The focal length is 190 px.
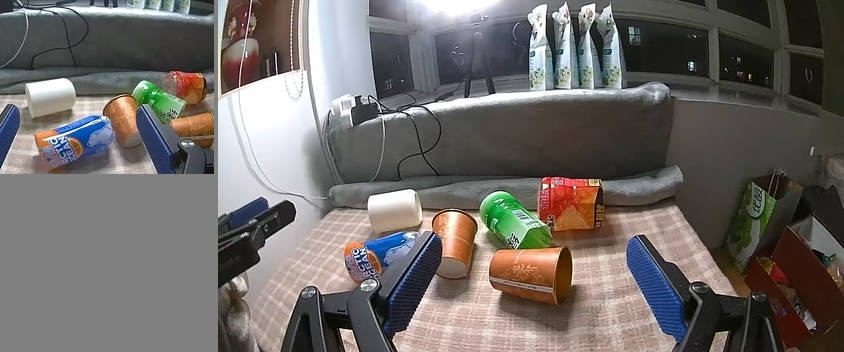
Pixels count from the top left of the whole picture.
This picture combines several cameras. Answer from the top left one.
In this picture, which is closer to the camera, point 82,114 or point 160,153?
point 160,153

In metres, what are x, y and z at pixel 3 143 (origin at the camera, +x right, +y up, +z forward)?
(-0.053, -0.032, 0.084)

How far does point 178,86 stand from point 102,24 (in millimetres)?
230

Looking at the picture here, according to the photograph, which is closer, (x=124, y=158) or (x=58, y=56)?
(x=124, y=158)

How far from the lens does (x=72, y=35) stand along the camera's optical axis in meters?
0.429

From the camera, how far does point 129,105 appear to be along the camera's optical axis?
34.0 cm

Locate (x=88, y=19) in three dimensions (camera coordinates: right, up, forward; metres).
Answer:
(-0.042, 0.159, 0.417)

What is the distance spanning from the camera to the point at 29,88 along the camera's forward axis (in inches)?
13.21

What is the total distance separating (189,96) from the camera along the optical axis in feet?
1.324

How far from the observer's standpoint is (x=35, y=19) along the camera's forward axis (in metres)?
0.395

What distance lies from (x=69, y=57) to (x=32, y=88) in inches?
5.98

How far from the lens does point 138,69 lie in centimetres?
51.0

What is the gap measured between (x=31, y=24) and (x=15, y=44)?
0.068 m

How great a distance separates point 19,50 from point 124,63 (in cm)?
27.8

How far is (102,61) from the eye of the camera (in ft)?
1.572

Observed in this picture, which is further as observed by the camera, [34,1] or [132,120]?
[34,1]

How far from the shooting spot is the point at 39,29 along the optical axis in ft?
1.336

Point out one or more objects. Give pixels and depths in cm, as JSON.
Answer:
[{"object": "white cup", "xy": [51, 97], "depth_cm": 35.3}, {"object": "Arctic Ocean can", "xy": [76, 141], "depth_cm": 26.6}]
